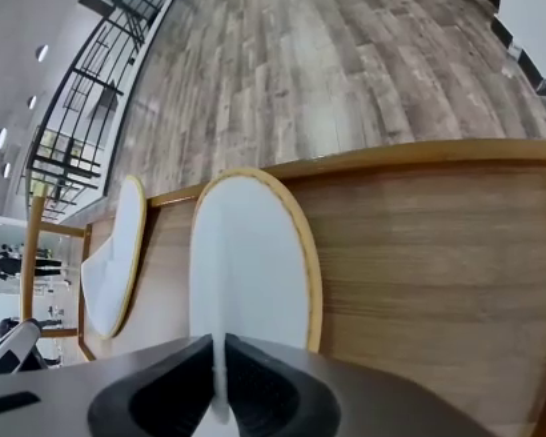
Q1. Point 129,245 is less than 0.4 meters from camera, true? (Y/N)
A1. Y

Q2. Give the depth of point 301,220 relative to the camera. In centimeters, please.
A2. Roughly 12.5 centimeters.

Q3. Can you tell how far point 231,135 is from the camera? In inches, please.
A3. Roughly 44.7 inches.

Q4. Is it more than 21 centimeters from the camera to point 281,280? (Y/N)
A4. N

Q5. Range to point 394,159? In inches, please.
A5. It's about 4.4 inches away.

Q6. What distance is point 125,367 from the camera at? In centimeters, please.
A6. Its depth is about 5.6 centimeters.

